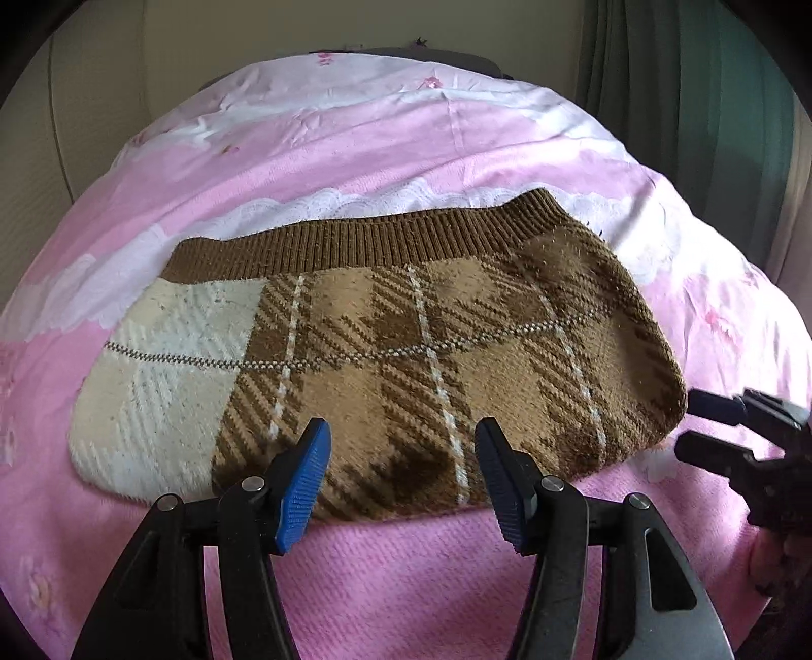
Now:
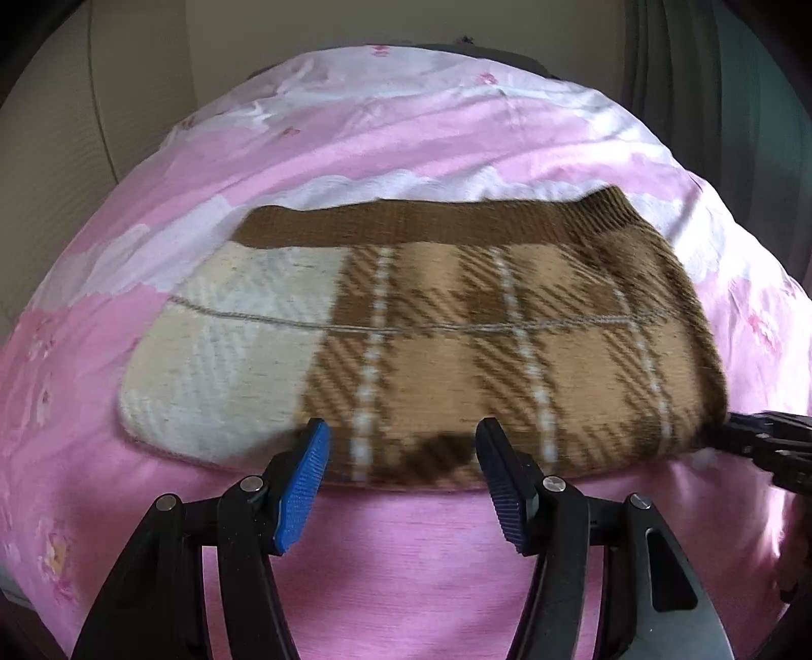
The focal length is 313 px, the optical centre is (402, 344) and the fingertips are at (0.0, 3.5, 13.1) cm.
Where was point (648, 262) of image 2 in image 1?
[577, 261]
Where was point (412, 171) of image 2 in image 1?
[339, 189]
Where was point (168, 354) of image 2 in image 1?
[107, 400]
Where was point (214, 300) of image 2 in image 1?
[144, 343]
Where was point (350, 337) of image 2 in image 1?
[263, 373]
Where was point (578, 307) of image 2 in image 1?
[496, 320]
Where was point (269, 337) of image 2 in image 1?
[192, 379]
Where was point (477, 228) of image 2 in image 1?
[395, 246]
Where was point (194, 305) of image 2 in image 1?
[126, 350]
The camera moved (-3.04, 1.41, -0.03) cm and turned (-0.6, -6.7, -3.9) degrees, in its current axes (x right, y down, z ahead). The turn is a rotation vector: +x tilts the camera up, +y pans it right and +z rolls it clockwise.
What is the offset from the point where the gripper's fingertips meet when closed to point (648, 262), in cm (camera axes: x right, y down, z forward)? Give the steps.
Same point in image 1: (577, 261)
Lens distortion: too large to triangulate
Estimated depth: about 17.1 cm
Right of the camera: about 18.2 cm
Down from the camera: about -6.0 cm
From the fingertips = (right, down, depth) - fingertips = (18.2, -6.0, 17.1) - (0.0, 3.5, 13.1) = (18.2, -9.5, 4.0) cm
Would closing now pinch that exact spot? no
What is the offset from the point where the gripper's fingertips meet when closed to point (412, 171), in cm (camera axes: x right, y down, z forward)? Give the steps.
Same point in image 1: (339, 189)
Lens distortion: too large to triangulate
Estimated depth: about 26.7 cm
Right of the camera: about 1.0 cm
Down from the camera: about -16.6 cm
From the fingertips = (right, down, depth) - fingertips = (1.0, -16.6, 26.7) - (0.0, 3.5, 13.1) = (1.0, -20.1, 13.6) cm
Would closing now pinch that exact spot? no
